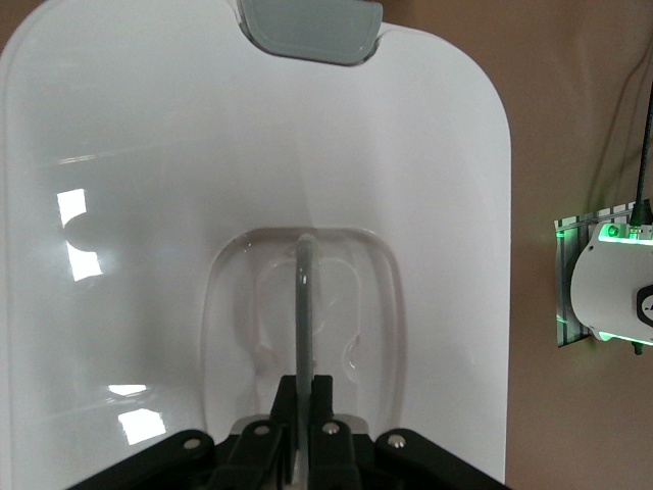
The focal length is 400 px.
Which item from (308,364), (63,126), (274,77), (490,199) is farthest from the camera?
(490,199)

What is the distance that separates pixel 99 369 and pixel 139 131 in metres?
0.113

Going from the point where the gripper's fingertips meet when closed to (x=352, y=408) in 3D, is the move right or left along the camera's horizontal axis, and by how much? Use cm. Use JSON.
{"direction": "right", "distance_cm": 2.3}

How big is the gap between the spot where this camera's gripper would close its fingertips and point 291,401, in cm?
2.6

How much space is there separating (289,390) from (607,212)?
25.16 inches

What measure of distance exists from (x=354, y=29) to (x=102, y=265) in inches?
6.71

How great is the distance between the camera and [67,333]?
0.584ft

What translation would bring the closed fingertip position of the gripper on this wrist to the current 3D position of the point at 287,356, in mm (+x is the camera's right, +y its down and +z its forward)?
(-11, -8, 37)

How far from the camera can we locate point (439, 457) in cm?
10.2

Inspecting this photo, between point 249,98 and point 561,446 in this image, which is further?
point 561,446

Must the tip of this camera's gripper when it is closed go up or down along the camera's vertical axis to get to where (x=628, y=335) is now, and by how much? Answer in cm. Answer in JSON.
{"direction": "down", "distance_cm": 6.0}

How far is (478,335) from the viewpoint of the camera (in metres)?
0.225

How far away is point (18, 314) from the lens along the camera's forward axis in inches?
6.60

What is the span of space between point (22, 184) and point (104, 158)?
0.034 m

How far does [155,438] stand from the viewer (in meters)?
0.184

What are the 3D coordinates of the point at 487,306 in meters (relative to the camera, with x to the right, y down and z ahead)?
(0.090, 0.033, 0.225)

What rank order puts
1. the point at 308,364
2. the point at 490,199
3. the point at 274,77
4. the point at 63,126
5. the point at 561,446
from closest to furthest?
the point at 308,364 < the point at 63,126 < the point at 274,77 < the point at 490,199 < the point at 561,446

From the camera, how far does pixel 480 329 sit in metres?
0.225

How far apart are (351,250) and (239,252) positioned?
61mm

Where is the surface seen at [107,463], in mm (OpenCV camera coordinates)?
(-101, 97, 177)

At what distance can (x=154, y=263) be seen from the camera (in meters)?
0.194

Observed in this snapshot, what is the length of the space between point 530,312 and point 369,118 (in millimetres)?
457

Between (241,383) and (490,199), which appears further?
(490,199)

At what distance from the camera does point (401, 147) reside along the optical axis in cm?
21.6

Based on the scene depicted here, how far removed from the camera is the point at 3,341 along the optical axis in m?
0.164

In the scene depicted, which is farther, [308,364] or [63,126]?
[63,126]

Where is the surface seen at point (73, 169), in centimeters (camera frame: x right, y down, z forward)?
(-11.7, -3.6, 17.9)
